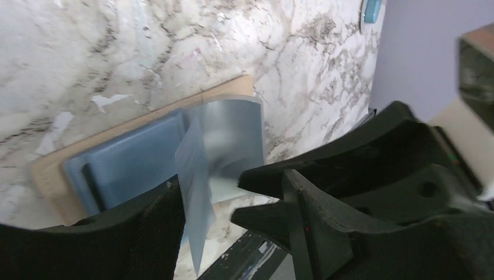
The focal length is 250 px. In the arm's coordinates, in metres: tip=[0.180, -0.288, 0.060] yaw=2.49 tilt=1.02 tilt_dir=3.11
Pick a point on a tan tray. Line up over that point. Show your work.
Tan tray: pixel (50, 180)
Where the gripper would land: (200, 161)
Error right in the picture ≈ -0.075 m
Error up in the picture ≈ 0.012 m (measured in the arm's xy plane; from this camera angle, the point appears below the landing spot)
Picture right, in the arm's axes = (cos(yaw), sin(yaw)) = (cos(2.49), sin(2.49)) = (-0.795, 0.606)
Picture up, in the arm's axes = (-sin(yaw), cos(yaw)) = (-0.606, -0.795)
Move = error right · picture right + error up · picture up = -0.075 · (-0.795, 0.606) + 0.012 · (-0.606, -0.795) = (0.052, -0.055) m
New position = tip + move = (0.180, -0.288) + (0.052, -0.055) = (0.232, -0.343) m
Distance to move = √(0.052² + (-0.055)²) = 0.076 m
Lined up to begin with (within 0.02 m)? 0.076 ≥ 0.02, so no
